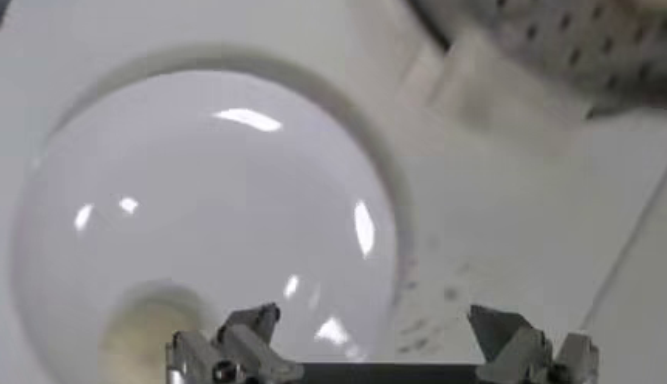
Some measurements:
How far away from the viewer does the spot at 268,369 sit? 15.4 cm, roughly.
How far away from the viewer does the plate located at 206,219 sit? 44.3 cm, roughly.
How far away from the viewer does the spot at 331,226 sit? 45.5 cm, roughly.
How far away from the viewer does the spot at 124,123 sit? 41.1 cm, roughly.
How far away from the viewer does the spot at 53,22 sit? 40.8 cm, roughly.
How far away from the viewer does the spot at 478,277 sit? 49.5 cm, roughly.
